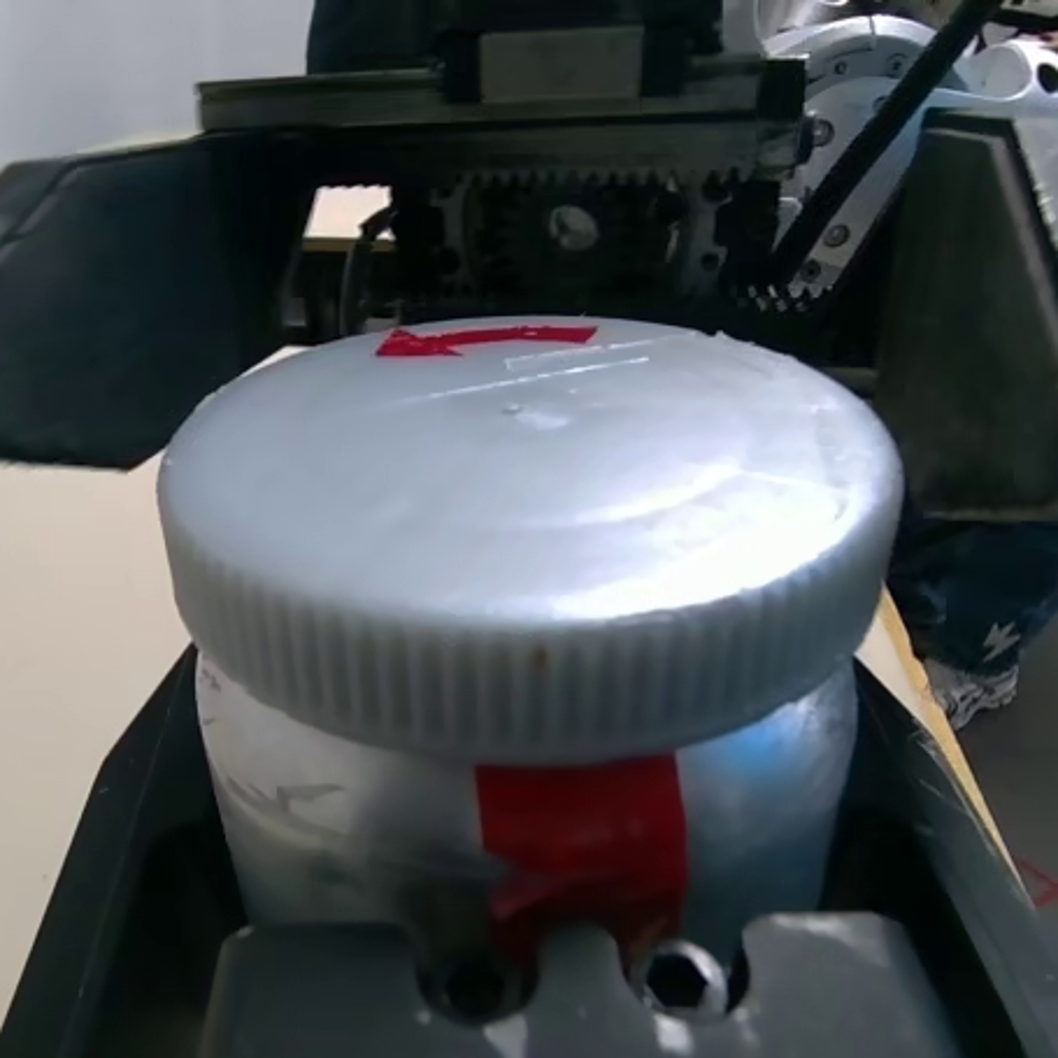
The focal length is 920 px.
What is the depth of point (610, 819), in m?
0.067
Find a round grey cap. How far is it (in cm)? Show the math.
Location: (489, 540)
Edges: (168, 540), (891, 540)
Span in pixels = 891 - 168 = 723 px
Physical span ~ 5.4 cm
Depth = focal length * physical span / span in pixels = 920 * 5.4 / 723 = 6.9 cm
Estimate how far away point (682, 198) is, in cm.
13.2
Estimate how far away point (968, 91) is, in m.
0.195
